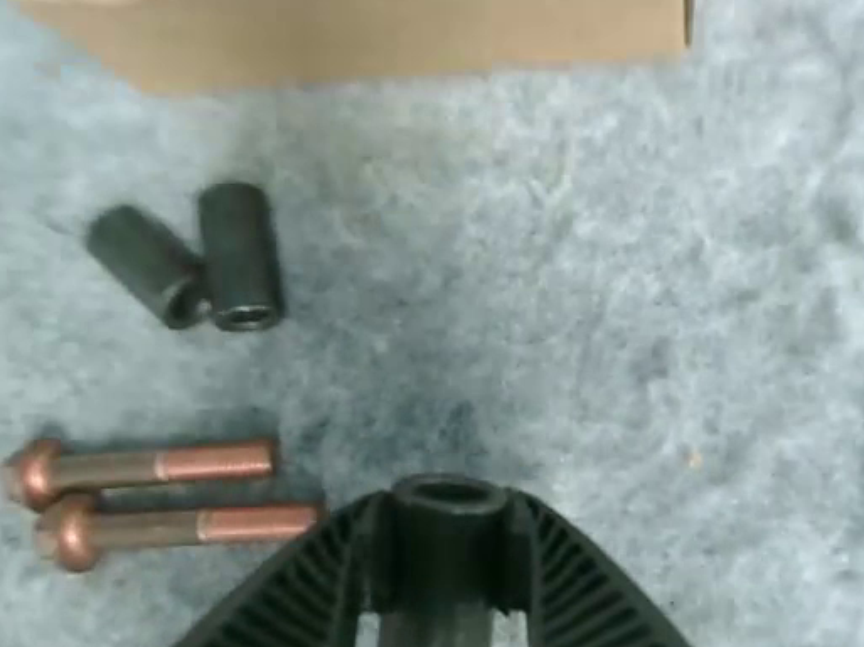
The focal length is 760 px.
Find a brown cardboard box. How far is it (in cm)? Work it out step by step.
Pixel: (170, 27)
Edge pixels: (58, 30), (688, 30)
Size in the image = 688 - 58 = 630 px
Physical size ≈ 14.9 cm
Distance = focal length · physical size / size in the image = 760 · 14.9 / 630 = 18.0 cm
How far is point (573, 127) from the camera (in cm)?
18.0
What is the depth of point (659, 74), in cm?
17.6
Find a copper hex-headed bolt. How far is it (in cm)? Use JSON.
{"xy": [39, 472], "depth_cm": 19.6}
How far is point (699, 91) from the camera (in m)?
0.17
